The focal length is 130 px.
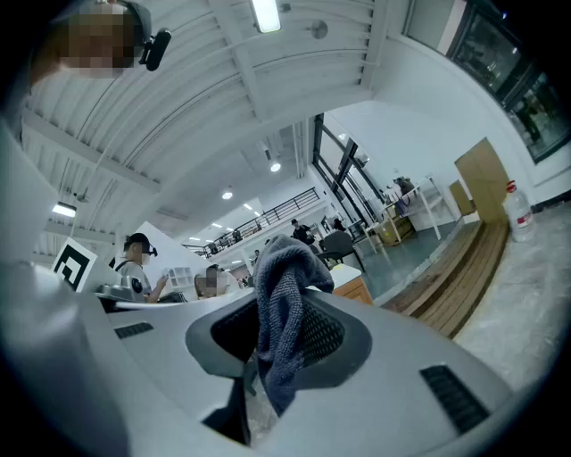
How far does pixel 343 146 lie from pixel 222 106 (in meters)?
3.844

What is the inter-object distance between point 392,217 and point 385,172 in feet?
3.264

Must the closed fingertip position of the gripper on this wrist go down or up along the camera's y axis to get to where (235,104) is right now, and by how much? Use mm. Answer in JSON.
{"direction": "up", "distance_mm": 1589}

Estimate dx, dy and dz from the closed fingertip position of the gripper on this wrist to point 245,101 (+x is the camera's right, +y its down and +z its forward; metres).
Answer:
(-0.475, -1.649, 1.259)

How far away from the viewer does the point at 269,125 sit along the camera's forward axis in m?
1.587

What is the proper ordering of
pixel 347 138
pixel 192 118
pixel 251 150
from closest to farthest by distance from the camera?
pixel 192 118, pixel 347 138, pixel 251 150

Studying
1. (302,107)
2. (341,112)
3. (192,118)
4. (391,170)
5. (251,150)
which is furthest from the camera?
(251,150)

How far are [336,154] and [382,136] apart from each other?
2.599m

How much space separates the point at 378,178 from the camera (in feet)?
10.179

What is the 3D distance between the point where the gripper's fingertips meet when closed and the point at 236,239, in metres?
7.524

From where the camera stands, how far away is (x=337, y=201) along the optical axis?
6140 mm

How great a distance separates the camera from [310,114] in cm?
166.2

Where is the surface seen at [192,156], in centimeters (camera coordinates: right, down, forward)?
(-127.9, -94.8, 158.1)

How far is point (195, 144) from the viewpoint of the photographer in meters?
1.502

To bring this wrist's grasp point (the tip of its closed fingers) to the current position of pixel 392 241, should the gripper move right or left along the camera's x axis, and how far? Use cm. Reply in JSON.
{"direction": "right", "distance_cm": 215.0}

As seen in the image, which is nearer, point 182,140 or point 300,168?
point 182,140

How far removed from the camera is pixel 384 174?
97.00 inches

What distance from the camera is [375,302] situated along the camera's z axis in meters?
1.085

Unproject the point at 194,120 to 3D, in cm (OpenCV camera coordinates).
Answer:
(-111.9, -132.2, 128.2)

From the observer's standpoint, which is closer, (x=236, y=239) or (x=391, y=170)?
(x=391, y=170)

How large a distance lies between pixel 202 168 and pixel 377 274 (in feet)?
9.480

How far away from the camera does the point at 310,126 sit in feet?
15.029

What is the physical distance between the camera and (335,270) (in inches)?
46.17

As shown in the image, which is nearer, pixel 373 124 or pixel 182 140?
pixel 182 140

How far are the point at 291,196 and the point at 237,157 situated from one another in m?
3.517

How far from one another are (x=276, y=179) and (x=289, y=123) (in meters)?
5.656

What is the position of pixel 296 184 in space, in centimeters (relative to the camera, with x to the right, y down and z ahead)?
(78.8, -224.5, 747.7)
